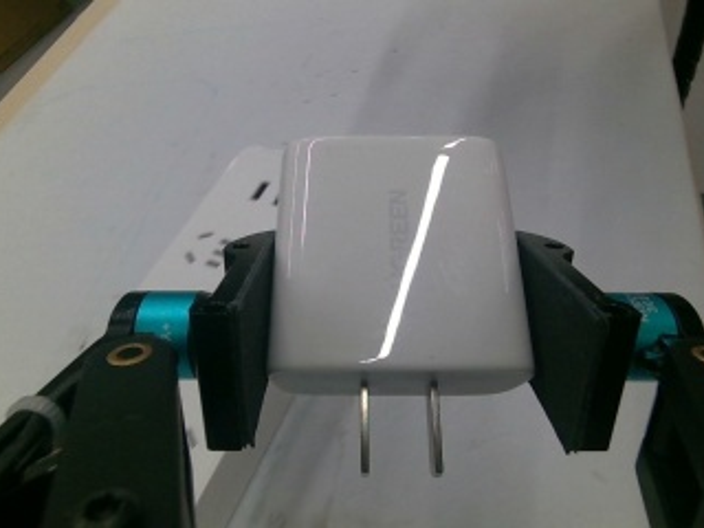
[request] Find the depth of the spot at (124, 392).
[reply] Somewhere near 62 millimetres.
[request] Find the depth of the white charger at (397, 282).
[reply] Somewhere near 93 millimetres.
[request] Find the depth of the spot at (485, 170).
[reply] Somewhere near 105 millimetres.
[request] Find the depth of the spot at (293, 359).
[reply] Somewhere near 88 millimetres.
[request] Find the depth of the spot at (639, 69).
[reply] Somewhere near 280 millimetres.
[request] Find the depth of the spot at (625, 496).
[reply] Somewhere near 165 millimetres.
